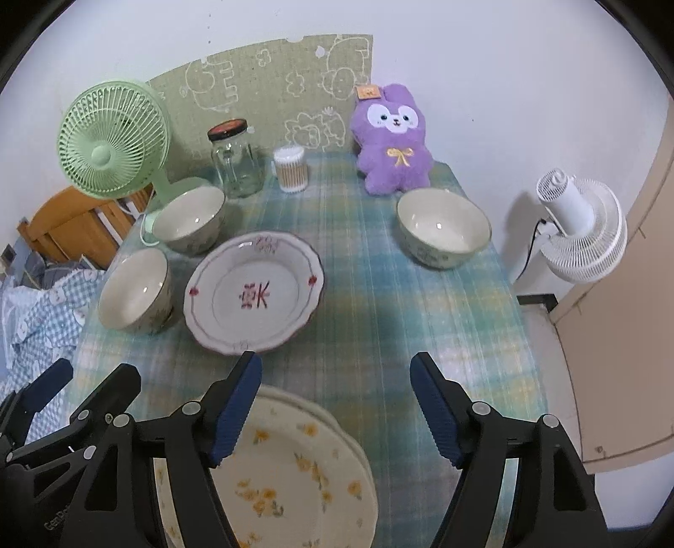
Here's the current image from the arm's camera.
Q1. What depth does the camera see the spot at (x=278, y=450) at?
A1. 7.2 inches.

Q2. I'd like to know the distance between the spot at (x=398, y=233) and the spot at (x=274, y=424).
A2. 11.8 inches.

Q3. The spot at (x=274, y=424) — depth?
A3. 7.3 inches.

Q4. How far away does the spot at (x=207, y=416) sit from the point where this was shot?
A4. 2.7 inches.

